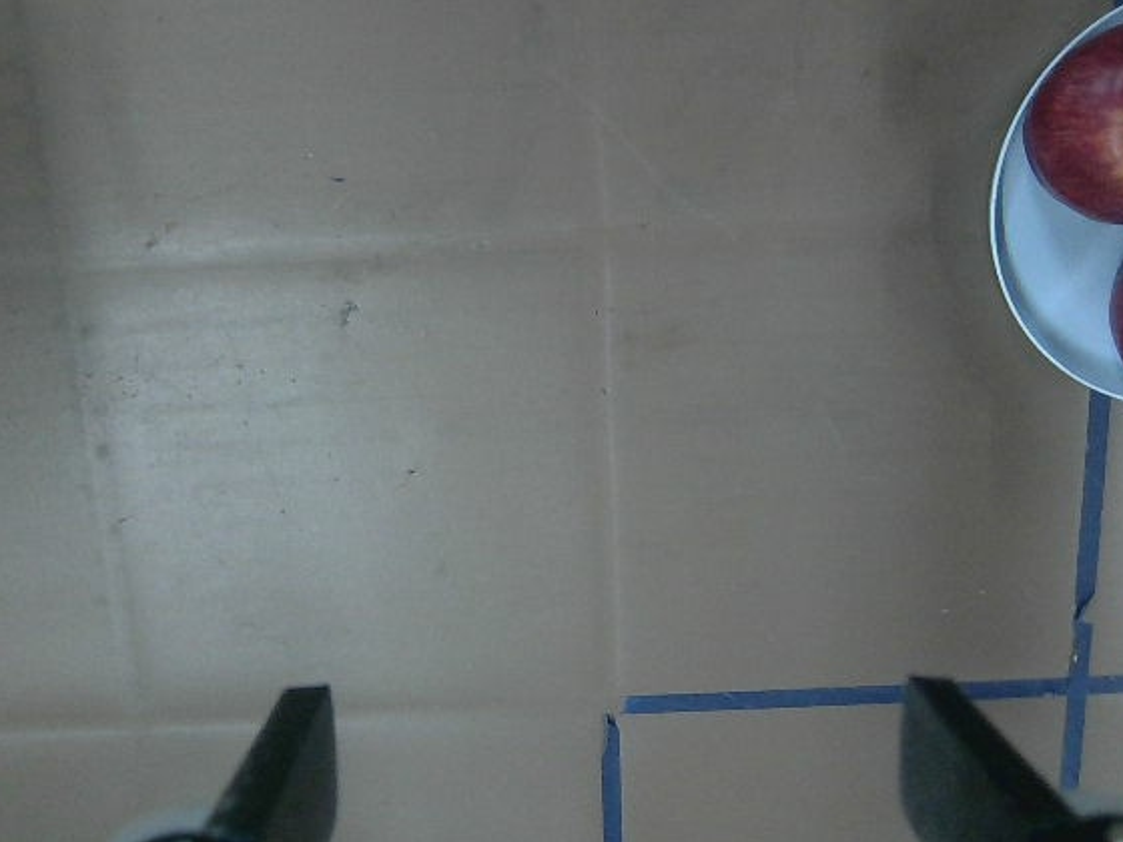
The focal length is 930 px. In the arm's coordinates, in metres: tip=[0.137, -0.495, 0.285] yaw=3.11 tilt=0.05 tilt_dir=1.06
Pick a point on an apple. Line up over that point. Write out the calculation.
Apple: pixel (1103, 123)
Going straight down, the gripper lands at: (585, 410)
Gap right in the image: about 0.194 m
Gap up in the image: about 0.120 m
Image right, in the arm's axes = (cos(yaw), sin(yaw)) = (cos(3.11), sin(3.11)) = (-1.000, 0.032)
Image up, in the arm's axes = (-sin(yaw), cos(yaw)) = (-0.032, -1.000)
Move = gap right * image right + gap up * image up = 0.194 * (-1.000, 0.032) + 0.120 * (-0.032, -1.000) = (-0.198, -0.114) m
Target = tip + move = (0.137, -0.495) + (-0.198, -0.114) = (-0.061, -0.609) m
Length of the move = sqrt((-0.198)^2 + (-0.114)^2) = 0.228 m
Lined up to begin with (within 0.02 m)? 0.228 >= 0.02, so no
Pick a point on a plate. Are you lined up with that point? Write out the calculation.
Plate: pixel (1057, 257)
Going straight down, the gripper lands at: (585, 410)
Gap right in the image: about 0.214 m
Gap up in the image: about 0.068 m
Image right, in the arm's axes = (cos(yaw), sin(yaw)) = (cos(3.11), sin(3.11)) = (-1.000, 0.032)
Image up, in the arm's axes = (-sin(yaw), cos(yaw)) = (-0.032, -1.000)
Move = gap right * image right + gap up * image up = 0.214 * (-1.000, 0.032) + 0.068 * (-0.032, -1.000) = (-0.216, -0.061) m
Target = tip + move = (0.137, -0.495) + (-0.216, -0.061) = (-0.079, -0.556) m
Length of the move = sqrt((-0.216)^2 + (-0.061)^2) = 0.224 m
Lined up (within 0.02 m)? 0.224 >= 0.02, so no
